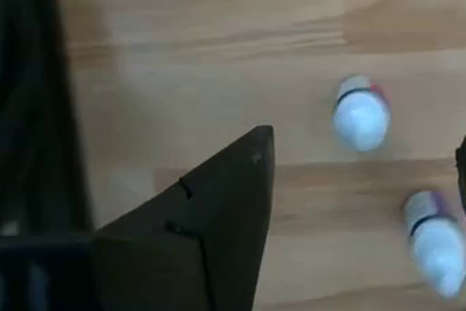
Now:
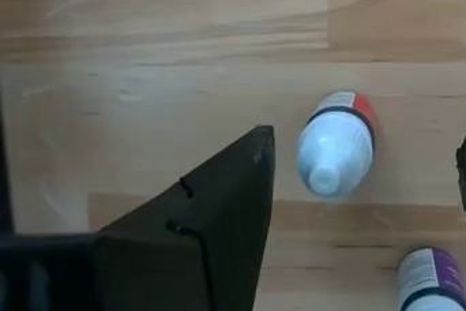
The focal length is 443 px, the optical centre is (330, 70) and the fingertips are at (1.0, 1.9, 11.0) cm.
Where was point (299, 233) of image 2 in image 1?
[322, 188]
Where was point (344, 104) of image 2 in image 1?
[364, 86]
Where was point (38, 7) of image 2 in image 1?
[103, 21]
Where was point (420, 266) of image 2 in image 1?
[420, 204]
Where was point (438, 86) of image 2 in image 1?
[430, 69]
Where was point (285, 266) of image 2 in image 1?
[313, 212]
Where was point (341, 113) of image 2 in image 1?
[363, 92]
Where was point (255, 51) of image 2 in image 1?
[287, 48]
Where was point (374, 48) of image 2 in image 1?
[380, 42]
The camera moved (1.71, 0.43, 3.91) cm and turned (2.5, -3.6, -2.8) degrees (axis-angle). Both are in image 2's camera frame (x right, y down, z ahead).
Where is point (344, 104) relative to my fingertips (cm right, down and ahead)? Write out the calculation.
In image 1: (364, 86)
Lens distortion: small
With the camera's turn undone = (364, 86) rotated by (-2.5, 3.6, 2.8) degrees = (391, 108)
Disparity in x = 391 - 344 = 47 px
Pixels from centre = 391 - 330 = 61 px
Depth = (focal length × move right - pixels from centre × move ahead) / disparity = (443 × 1.71 - 61 × 3.91) / 47 = (757.53 - 238.51) / 47 = 519.02 / 47 = 11.0 cm
Right of the camera = (x - centre x) × depth / focal length = (344 - 330) × 11.0 / 443 = 0.3 cm
Down from the camera = (y - centre y) × depth / focal length = (104 - 70) × 11.0 / 443 = 0.8 cm
From the fingertips = (right, down, depth) - fingertips = (0.3, 0.8, 11.0) - (1.0, 1.9, 11.0) = (-0.7, -1.1, 0.0) cm
Between the fingers? yes
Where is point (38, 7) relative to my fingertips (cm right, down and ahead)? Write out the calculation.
In image 1: (103, 21)
Lens distortion: small
With the camera's turn undone = (103, 21) rotated by (-2.5, 3.6, 2.8) degrees = (140, 32)
Disparity in x = 140 - 38 = 102 px
Pixels from centre = 140 - 330 = -190 px
Depth = (focal length × move right - pixels from centre × move ahead) / disparity = (443 × 1.71 - (-190) × 3.91) / 102 = (757.53 - (-742.9)) / 102 = 1500.43 / 102 = 14.7 cm
Right of the camera = (x - centre x) × depth / focal length = (38 - 330) × 14.7 / 443 = -9.7 cm
Down from the camera = (y - centre y) × depth / focal length = (7 - 70) × 14.7 / 443 = -2.1 cm
From the fingertips = (right, down, depth) - fingertips = (-9.7, -2.1, 14.7) - (1.0, 1.9, 11.0) = (-10.7, -4.0, 3.7) cm
Between the fingers? no
